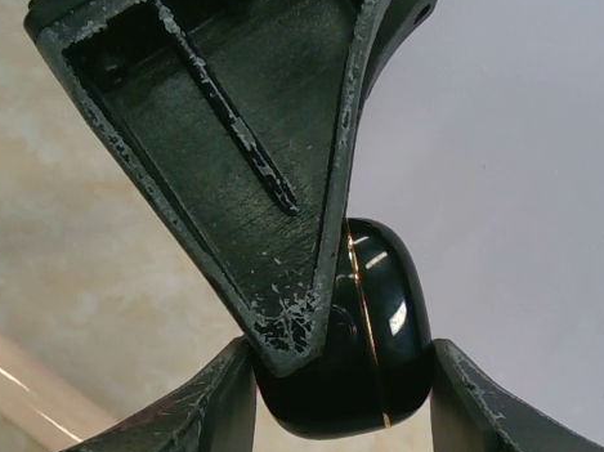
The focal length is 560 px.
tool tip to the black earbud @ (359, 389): 2.0 cm.
